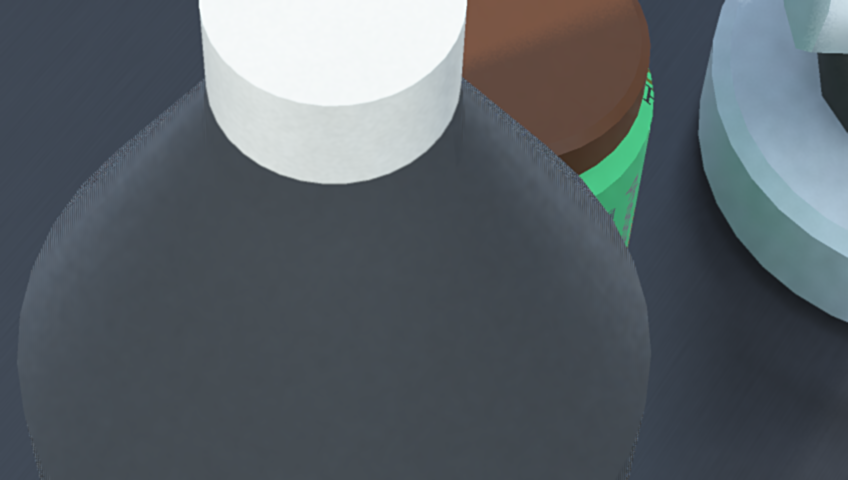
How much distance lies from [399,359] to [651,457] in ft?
0.988

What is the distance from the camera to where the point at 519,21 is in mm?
512

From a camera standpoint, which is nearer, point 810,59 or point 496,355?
point 496,355

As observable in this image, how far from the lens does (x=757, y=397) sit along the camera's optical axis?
1.990 feet

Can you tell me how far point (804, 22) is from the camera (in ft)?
1.796

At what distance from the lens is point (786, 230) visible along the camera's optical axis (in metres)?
0.602

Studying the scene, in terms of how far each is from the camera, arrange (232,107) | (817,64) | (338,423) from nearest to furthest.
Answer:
1. (232,107)
2. (338,423)
3. (817,64)

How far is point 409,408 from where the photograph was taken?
1.011 feet

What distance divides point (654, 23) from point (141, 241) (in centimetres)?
36.9

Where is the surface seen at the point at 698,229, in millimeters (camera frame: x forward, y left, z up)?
(631, -69, 3)

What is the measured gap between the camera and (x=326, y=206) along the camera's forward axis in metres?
0.289

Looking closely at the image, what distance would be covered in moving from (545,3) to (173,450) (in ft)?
0.721

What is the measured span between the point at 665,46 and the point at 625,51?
0.154 meters

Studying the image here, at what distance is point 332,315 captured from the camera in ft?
0.982

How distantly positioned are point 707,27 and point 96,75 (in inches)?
6.38

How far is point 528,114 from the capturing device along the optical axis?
19.68 inches

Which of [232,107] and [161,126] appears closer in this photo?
[232,107]

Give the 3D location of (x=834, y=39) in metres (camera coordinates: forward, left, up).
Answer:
(0.531, -0.087, 0.043)

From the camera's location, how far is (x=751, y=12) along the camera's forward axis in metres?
0.623

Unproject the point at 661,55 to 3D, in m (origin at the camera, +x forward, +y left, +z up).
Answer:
(0.659, -0.063, 0.049)

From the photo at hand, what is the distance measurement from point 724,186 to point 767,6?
47 millimetres

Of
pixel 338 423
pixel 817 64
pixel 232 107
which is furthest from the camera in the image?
pixel 817 64

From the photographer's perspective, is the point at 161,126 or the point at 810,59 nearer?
the point at 161,126
